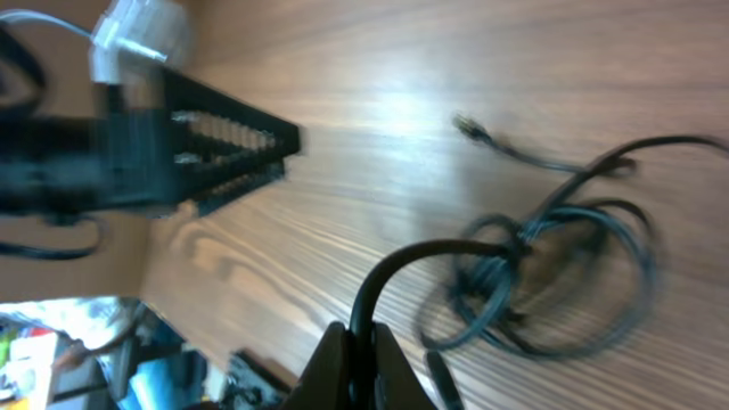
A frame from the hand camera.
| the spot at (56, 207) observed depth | 7.9 inches |
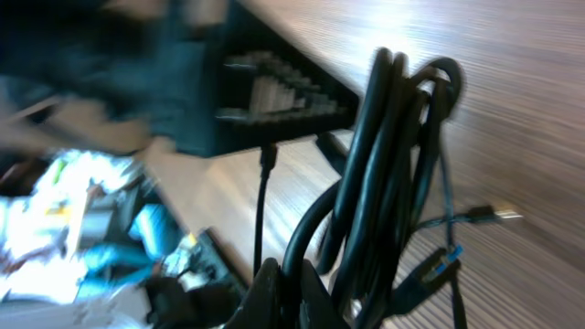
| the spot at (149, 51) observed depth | 5.0 inches |
